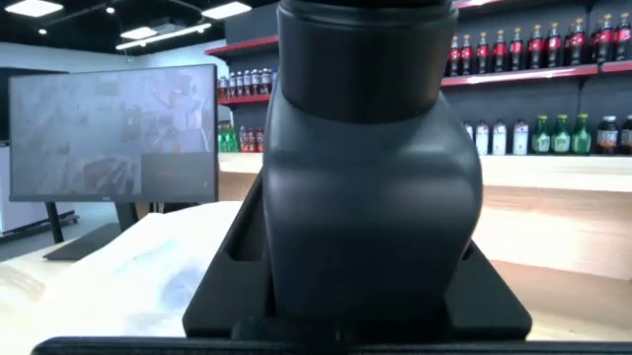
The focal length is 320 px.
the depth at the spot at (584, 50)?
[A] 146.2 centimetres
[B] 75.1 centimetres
A
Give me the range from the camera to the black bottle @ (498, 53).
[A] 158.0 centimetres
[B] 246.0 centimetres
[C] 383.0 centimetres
A
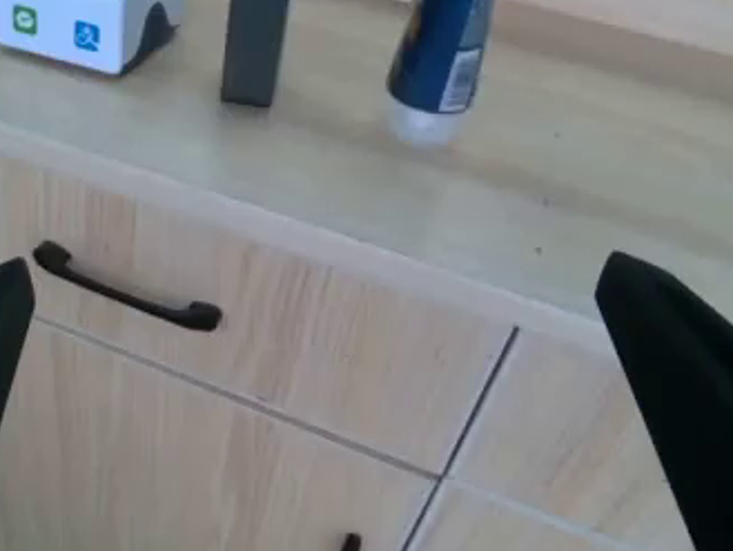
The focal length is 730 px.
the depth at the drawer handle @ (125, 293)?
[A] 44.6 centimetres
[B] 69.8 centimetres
A
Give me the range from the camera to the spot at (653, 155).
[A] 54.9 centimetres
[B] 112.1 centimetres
A
